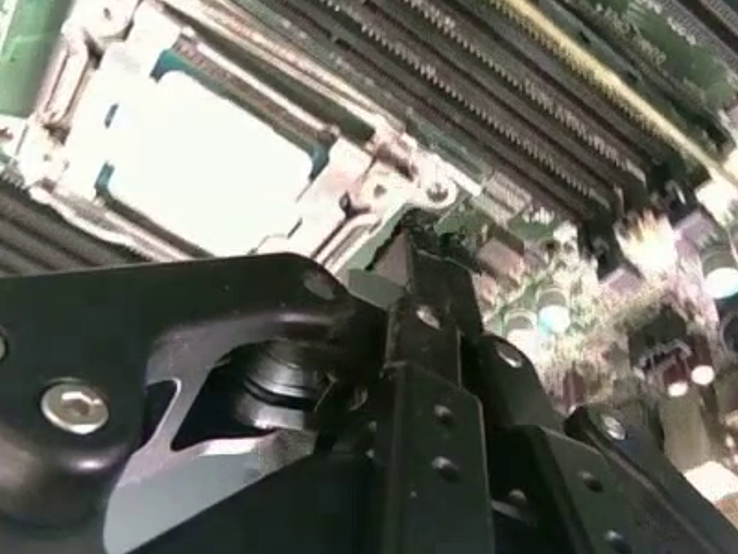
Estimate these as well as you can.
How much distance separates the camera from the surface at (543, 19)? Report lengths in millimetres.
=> Approximately 144 millimetres.
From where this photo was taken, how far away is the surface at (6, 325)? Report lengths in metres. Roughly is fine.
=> Approximately 0.07 metres.
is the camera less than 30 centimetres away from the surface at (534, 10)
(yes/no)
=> Yes.
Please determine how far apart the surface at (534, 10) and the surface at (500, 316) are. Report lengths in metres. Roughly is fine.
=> Approximately 0.08 metres.
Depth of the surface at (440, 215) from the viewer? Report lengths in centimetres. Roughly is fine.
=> Approximately 18 centimetres.
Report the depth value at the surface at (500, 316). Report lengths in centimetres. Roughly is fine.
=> Approximately 20 centimetres.
